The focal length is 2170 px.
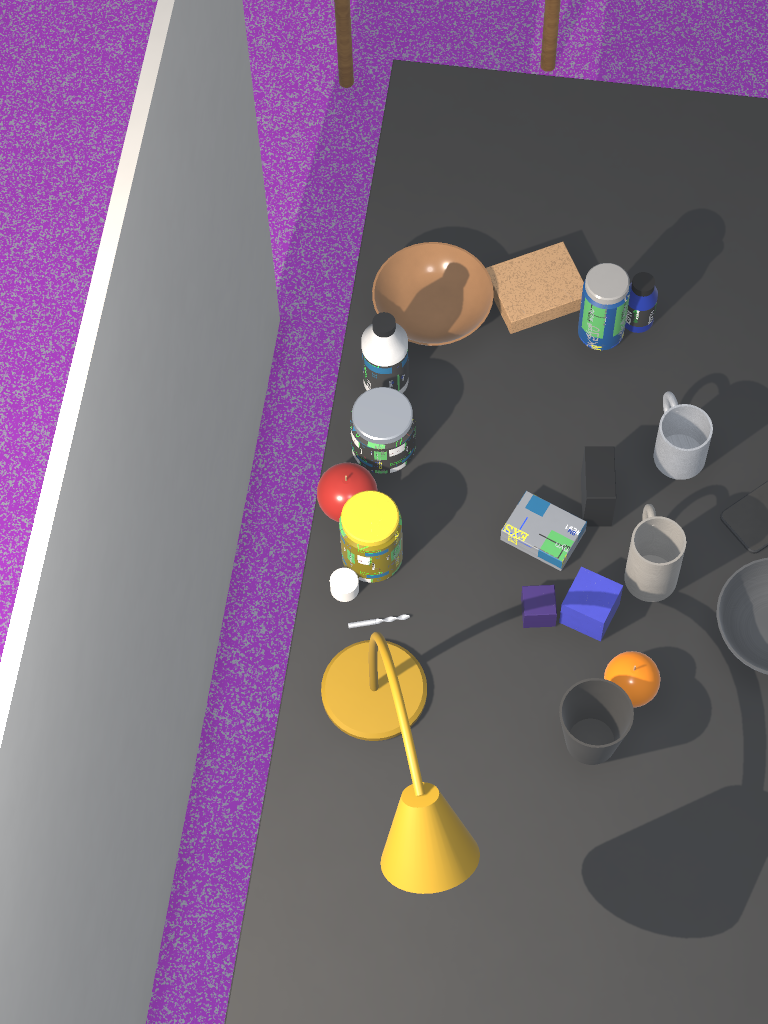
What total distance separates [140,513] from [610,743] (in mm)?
675

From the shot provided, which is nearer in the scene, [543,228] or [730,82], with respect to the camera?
[543,228]

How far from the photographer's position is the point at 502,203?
3.02 metres

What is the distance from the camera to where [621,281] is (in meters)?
2.80

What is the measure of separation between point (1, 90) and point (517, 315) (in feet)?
5.19

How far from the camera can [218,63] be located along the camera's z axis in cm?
294.7

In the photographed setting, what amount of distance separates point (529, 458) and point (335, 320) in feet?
3.56

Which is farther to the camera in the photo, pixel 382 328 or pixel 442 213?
pixel 442 213

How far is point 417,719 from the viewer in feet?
8.78

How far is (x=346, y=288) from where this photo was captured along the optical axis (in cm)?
388.1

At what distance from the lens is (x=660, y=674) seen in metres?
2.70

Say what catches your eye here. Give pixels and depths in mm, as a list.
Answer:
- block [539, 606]: 2701 mm

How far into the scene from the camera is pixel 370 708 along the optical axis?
2.67 meters

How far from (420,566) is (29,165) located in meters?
1.59

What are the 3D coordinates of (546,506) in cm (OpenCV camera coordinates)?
(20.7, -0.7, 277.5)

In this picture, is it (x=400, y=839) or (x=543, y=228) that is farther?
(x=543, y=228)

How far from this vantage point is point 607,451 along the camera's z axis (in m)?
2.75

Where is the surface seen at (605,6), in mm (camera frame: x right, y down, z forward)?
(423, -965, 4149)
